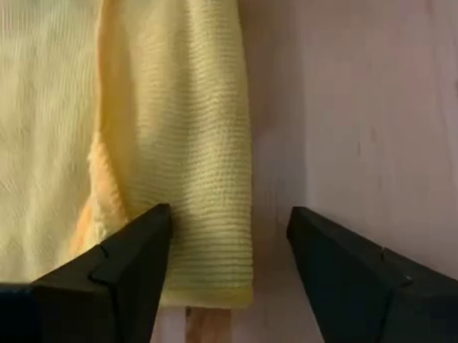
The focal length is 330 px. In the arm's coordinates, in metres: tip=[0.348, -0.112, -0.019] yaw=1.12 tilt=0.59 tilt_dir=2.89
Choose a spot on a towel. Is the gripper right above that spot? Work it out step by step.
Towel: at (48, 73)
Where the gripper would land: (238, 222)
Offset right in the image ≈ -0.071 m
Offset up in the image ≈ 0.057 m
Image right, in the arm's axes = (cos(yaw), sin(yaw)) = (cos(1.12), sin(1.12)) = (0.436, 0.900)
Image up, in the arm's axes = (-sin(yaw), cos(yaw)) = (-0.900, 0.436)
Move = offset right × image right + offset up × image up = -0.071 × (0.436, 0.900) + 0.057 × (-0.900, 0.436) = (-0.082, -0.039) m
New position = tip + move = (0.348, -0.112) + (-0.082, -0.039) = (0.266, -0.151) m
Length of the move = √((-0.082)² + (-0.039)²) = 0.091 m
Lined up (within 0.02 m)? 0.091 ≥ 0.02, so no
